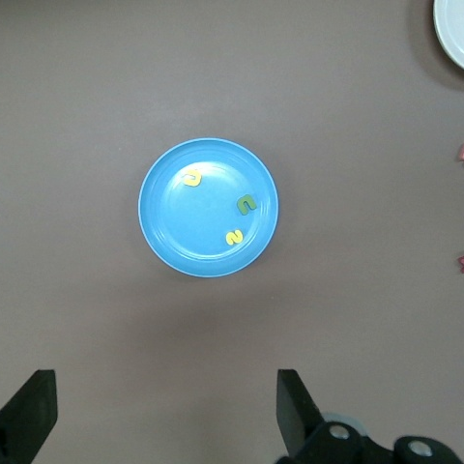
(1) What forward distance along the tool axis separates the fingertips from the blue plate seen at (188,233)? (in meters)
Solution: Something like 0.395 m.
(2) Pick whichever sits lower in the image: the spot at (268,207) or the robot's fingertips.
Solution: In the image, the robot's fingertips appear lower than the spot at (268,207).
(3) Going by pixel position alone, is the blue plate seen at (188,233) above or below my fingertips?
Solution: In the image, the blue plate seen at (188,233) is above the fingertips.
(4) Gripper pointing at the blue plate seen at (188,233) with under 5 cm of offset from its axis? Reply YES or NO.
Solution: YES
